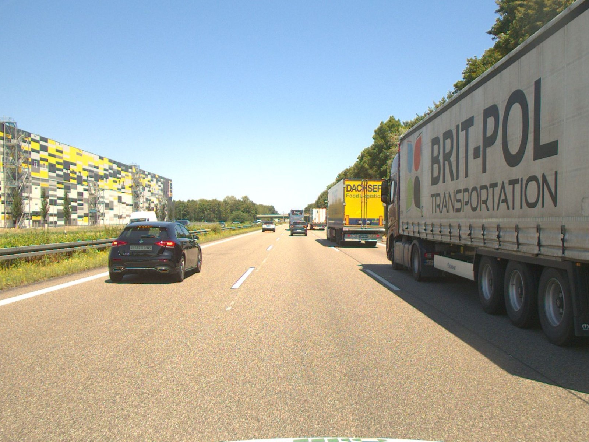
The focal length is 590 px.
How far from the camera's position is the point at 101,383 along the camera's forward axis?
18.4 feet

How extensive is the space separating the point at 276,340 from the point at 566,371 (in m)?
3.46

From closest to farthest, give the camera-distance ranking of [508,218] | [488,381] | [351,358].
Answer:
1. [488,381]
2. [351,358]
3. [508,218]

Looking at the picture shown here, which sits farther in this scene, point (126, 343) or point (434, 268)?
point (434, 268)

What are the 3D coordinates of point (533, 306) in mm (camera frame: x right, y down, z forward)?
(3448, 1173, 8512)

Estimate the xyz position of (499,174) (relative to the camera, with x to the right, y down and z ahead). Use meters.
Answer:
(3.28, -0.72, 9.43)

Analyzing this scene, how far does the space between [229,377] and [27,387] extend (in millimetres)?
1857

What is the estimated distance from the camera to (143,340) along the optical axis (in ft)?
25.0

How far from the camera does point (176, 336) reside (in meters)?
7.96

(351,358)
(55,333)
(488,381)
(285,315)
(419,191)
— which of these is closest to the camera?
(488,381)

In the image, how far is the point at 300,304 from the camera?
10933 millimetres

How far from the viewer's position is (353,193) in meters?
34.7

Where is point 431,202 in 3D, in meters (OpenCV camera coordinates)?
(3.24, -0.43, 14.00)

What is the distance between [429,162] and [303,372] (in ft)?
30.3

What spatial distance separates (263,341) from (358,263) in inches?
566

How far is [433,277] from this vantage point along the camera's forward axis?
14015 millimetres

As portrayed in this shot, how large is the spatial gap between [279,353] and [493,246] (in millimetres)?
4629

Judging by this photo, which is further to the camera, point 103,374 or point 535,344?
point 535,344

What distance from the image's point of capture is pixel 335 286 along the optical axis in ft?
46.4

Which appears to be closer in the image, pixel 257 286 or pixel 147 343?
pixel 147 343

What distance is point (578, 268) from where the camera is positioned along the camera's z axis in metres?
6.93

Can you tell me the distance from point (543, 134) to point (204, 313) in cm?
577

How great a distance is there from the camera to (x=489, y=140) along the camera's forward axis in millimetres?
9909
